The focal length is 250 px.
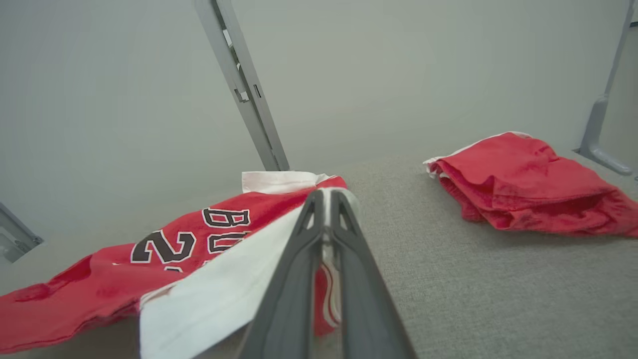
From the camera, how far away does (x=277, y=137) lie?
72.1 cm

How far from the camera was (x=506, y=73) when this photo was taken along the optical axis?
0.641 m

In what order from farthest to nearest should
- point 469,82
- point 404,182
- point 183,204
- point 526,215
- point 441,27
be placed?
point 469,82 > point 441,27 > point 183,204 > point 404,182 > point 526,215

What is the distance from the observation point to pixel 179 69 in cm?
62.2

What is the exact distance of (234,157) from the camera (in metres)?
0.749

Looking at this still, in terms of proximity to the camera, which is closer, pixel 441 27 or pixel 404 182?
pixel 404 182

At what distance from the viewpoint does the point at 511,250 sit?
22.5 cm

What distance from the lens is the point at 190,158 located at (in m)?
0.747

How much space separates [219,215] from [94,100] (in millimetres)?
638

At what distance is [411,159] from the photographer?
0.400m

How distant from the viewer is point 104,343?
0.237 metres

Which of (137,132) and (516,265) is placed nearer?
(516,265)

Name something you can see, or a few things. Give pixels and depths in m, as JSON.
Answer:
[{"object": "garment", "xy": [164, 249], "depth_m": 0.308}]

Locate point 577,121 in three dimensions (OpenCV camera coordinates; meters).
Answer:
(0.791, -0.170, 0.712)

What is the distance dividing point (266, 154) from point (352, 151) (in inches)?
10.34

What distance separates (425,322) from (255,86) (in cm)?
63.0

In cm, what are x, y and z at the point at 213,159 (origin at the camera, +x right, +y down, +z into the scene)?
(-32.0, -5.6, 75.0)

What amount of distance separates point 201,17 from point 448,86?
2.119ft
